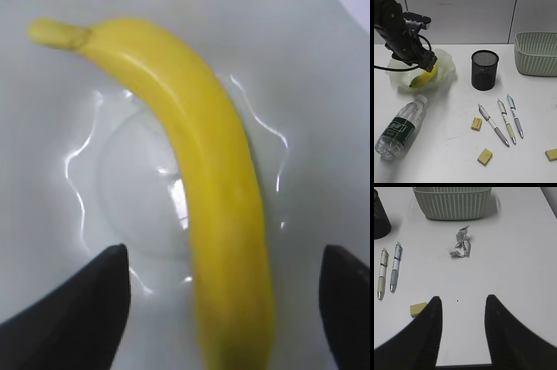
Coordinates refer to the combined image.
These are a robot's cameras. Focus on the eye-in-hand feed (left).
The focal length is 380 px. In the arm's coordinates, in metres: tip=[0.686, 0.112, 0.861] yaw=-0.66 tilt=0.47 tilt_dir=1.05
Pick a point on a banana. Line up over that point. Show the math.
Banana: pixel (215, 185)
Going straight down, the gripper lands at: (227, 255)
Error right in the image ≈ -0.006 m
Error up in the image ≈ 0.031 m
Image right, in the arm's axes = (cos(yaw), sin(yaw)) = (cos(-0.66), sin(-0.66)) = (0.790, -0.613)
Image up, in the arm's axes = (-sin(yaw), cos(yaw)) = (0.613, 0.790)
Move = error right × image right + error up × image up = -0.006 × (0.790, -0.613) + 0.031 × (0.613, 0.790) = (0.014, 0.028) m
Target = tip + move = (0.686, 0.112) + (0.014, 0.028) = (0.700, 0.140) m
Distance to move = √(0.014² + 0.028²) = 0.031 m
Already lined up (within 0.02 m)? 0.031 ≥ 0.02, so no
